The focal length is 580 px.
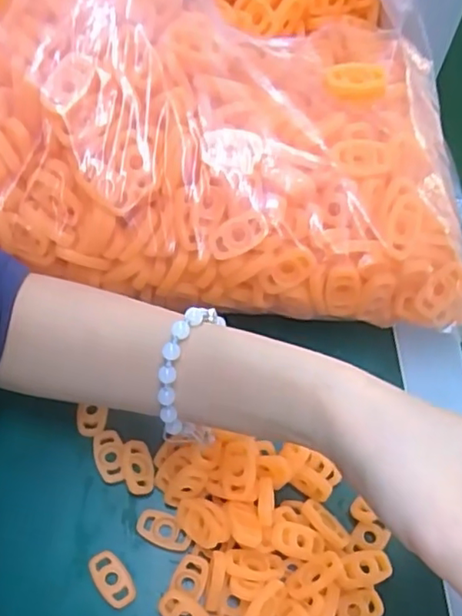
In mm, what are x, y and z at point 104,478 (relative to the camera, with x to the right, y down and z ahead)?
(-75, 102, 327)

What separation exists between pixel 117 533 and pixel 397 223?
22.8 centimetres

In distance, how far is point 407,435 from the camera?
0.656 ft

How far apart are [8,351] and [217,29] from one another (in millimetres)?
198

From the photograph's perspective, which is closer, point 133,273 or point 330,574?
point 330,574

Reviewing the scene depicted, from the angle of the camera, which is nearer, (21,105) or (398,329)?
(21,105)

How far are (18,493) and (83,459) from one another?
0.139ft

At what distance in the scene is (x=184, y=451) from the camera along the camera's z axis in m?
0.320

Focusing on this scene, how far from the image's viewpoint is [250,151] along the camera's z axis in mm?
321

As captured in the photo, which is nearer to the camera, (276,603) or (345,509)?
(276,603)

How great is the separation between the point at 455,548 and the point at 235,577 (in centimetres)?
14.7

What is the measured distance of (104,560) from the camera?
0.982 ft

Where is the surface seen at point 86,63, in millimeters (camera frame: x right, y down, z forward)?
(-73, -116, 317)

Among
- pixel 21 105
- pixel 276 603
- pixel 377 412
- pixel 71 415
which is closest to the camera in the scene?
pixel 377 412

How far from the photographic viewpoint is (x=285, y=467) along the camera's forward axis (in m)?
0.313

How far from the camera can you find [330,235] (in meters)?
0.326

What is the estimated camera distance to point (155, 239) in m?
0.328

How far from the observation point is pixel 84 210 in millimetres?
323

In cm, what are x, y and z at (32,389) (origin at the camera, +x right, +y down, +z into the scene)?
(-11.1, 4.6, 31.5)

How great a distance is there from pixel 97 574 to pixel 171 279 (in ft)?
0.559

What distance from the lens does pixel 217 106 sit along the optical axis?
1.094ft

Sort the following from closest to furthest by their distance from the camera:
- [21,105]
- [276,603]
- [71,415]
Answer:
[276,603] → [21,105] → [71,415]

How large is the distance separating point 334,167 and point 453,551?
0.210 meters
